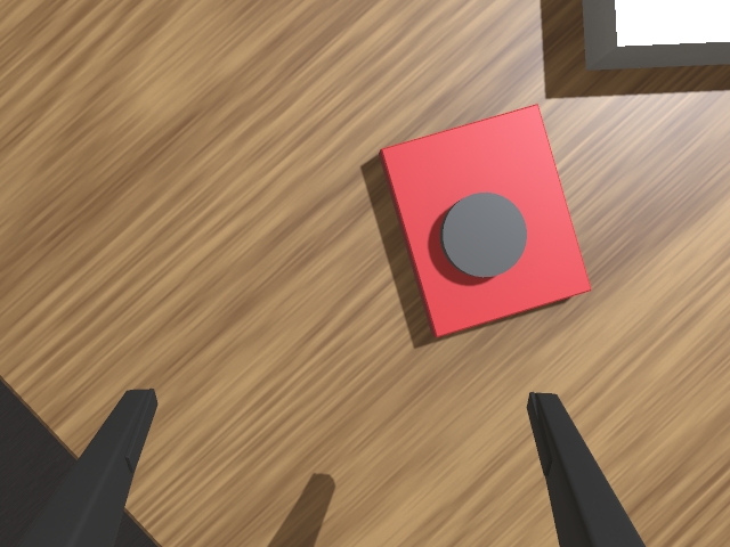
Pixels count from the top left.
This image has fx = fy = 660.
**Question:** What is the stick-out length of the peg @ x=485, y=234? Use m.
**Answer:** 0.006

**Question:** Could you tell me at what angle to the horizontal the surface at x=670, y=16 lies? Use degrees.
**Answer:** 0

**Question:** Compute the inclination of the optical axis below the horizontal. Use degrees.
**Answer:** 87

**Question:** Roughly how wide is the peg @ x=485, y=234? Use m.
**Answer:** 0.026

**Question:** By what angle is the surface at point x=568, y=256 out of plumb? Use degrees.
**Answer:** 90

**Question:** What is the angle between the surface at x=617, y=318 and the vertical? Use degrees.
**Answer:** 90

